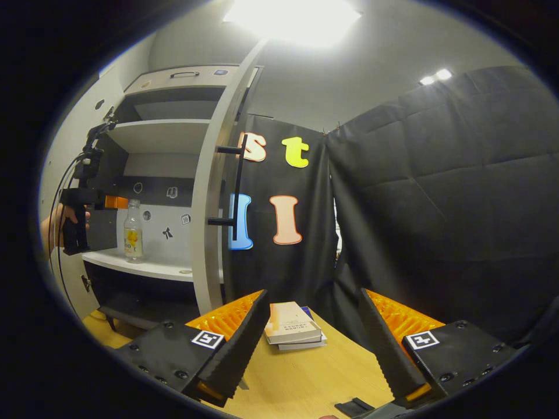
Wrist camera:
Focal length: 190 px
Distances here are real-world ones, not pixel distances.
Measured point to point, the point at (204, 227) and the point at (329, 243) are 39 in apart.
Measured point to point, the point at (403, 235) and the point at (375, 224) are 7 in apart.
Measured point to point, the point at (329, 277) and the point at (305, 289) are 7 in apart.
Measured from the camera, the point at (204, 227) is 7 in away.
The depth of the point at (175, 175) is 26 in.
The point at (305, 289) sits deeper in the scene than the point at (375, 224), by 7 in.
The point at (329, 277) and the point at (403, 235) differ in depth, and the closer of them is the point at (403, 235).
